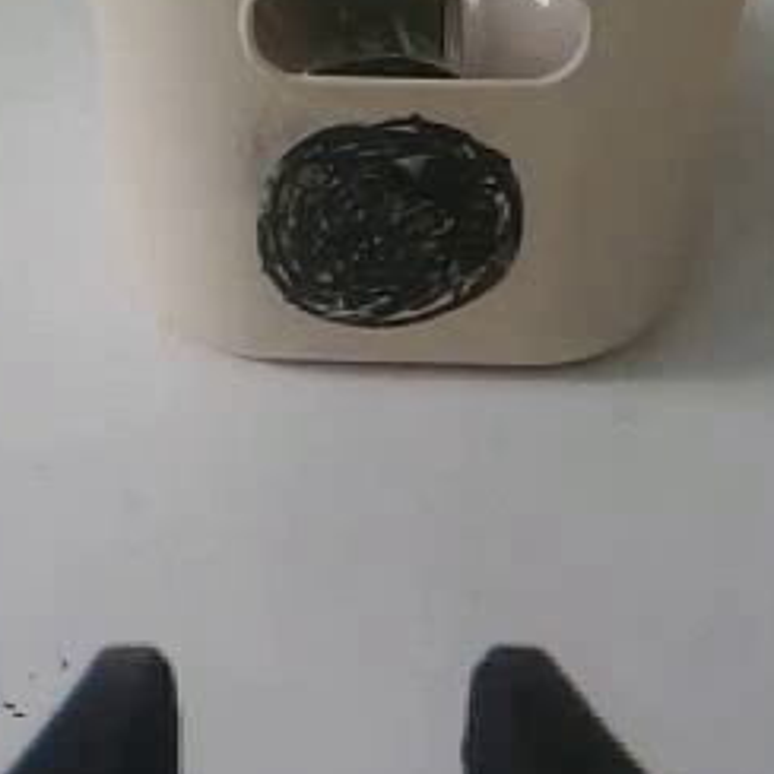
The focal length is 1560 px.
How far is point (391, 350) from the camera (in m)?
0.42
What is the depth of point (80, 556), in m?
0.37
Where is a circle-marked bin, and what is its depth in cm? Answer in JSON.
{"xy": [502, 220], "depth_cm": 39.0}
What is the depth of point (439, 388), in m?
0.42
